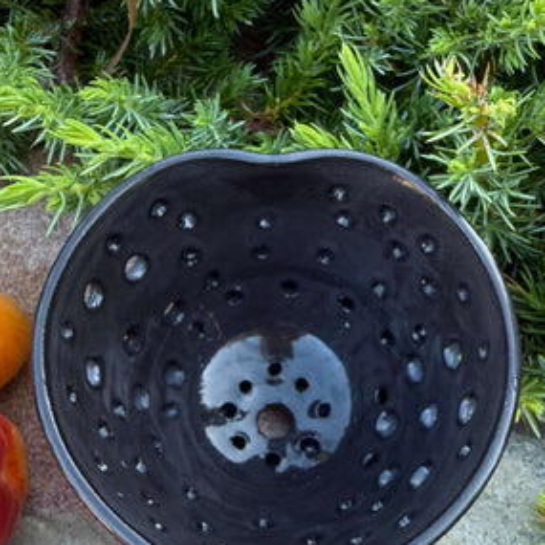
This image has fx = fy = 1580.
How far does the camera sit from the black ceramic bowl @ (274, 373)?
0.483 m
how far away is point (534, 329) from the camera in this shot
0.457 m
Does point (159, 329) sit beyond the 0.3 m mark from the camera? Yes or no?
Yes
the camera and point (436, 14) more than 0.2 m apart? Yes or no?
Yes
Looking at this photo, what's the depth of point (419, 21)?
0.436 m
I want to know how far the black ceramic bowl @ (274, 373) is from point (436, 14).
0.119 m
